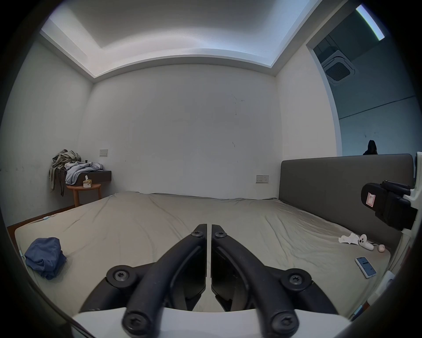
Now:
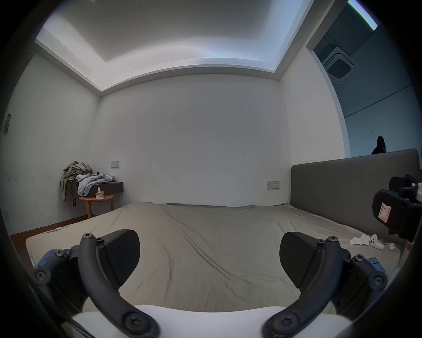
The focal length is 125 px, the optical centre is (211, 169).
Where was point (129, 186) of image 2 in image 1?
[118, 175]
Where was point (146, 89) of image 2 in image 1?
[140, 76]
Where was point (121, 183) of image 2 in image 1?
[109, 172]
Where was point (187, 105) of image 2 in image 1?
[179, 94]
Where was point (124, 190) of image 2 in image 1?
[113, 179]
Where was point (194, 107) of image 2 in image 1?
[187, 96]
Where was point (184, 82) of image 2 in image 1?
[179, 71]
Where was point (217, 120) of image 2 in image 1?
[209, 111]
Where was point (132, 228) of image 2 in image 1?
[118, 218]
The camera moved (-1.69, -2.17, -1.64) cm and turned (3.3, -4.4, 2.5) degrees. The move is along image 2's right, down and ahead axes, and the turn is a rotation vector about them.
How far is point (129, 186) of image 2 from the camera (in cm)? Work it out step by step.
Same point in image 1: (118, 175)
Lens distortion: too large to triangulate
Estimated depth ≈ 149.2 cm
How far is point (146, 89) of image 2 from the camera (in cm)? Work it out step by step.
Same point in image 1: (140, 76)
Lens distortion: too large to triangulate
Estimated depth ≈ 153.7 cm
